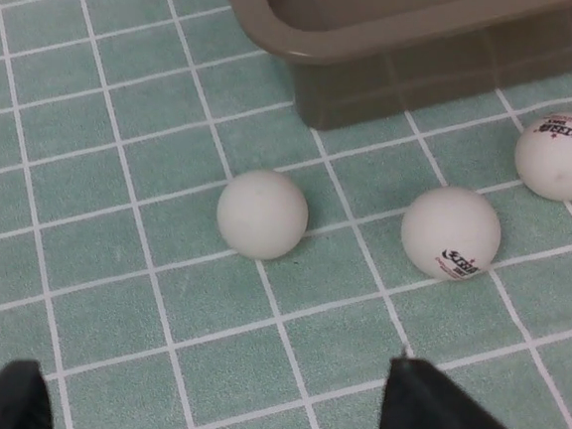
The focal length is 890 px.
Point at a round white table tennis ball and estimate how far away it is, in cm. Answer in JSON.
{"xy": [449, 219], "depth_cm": 36.9}
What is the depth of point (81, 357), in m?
0.384
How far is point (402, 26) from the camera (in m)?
0.360
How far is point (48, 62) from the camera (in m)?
0.490
